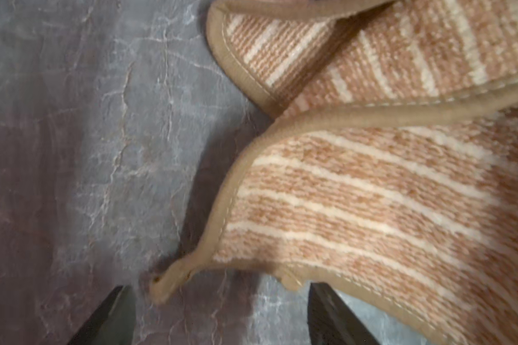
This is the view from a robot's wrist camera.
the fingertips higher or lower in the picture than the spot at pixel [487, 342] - higher
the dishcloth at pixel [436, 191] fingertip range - 3 inches
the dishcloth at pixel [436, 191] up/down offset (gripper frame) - up: 1 inch
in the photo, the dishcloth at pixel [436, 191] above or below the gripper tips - above
